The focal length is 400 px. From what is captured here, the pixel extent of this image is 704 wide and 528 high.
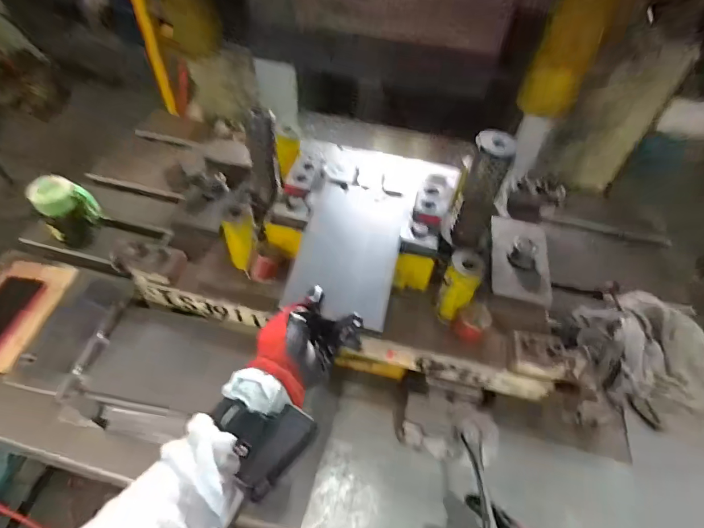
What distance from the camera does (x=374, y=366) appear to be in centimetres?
59.5

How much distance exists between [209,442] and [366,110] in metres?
2.128

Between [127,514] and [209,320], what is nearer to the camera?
[127,514]

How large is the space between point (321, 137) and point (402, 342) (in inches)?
38.64

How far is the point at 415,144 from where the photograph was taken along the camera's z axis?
1.391m

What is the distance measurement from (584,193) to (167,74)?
1139mm

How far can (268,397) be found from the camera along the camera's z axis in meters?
0.348

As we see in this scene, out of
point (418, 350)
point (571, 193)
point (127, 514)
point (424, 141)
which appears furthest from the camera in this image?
point (424, 141)

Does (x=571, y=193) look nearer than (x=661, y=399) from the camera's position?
No

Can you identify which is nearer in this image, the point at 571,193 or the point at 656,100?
the point at 656,100

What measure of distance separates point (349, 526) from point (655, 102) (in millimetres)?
910

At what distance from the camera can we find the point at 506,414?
60.4 cm

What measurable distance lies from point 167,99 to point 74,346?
88.0 centimetres

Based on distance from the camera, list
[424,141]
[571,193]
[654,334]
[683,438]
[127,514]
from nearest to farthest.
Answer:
[127,514]
[683,438]
[654,334]
[571,193]
[424,141]

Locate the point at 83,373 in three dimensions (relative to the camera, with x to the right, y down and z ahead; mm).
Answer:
(-330, 135, 488)

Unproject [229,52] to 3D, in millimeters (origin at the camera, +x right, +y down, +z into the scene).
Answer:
(-279, -478, 903)

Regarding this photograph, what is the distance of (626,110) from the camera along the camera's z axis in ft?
2.668

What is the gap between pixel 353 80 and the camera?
83.34 inches

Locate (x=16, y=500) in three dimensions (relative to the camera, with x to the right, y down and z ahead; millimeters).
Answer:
(-1029, 725, 1211)

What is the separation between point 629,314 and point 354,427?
0.478 meters

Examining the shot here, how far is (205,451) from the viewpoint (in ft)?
1.016

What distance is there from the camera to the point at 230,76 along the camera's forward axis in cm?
95.7

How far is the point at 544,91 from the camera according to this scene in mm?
307
